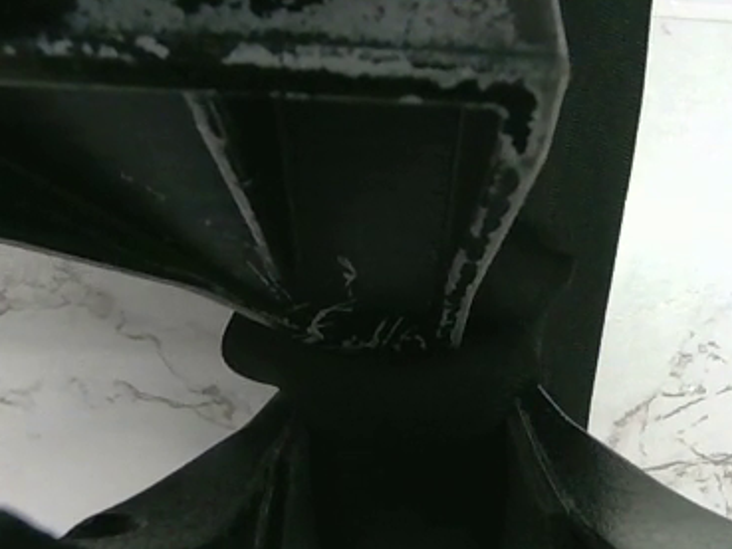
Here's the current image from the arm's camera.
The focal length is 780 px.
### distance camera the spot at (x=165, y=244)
10 cm.

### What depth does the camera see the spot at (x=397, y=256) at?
10 cm.

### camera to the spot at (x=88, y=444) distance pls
17 cm.

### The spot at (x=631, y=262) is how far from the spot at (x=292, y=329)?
8 cm.

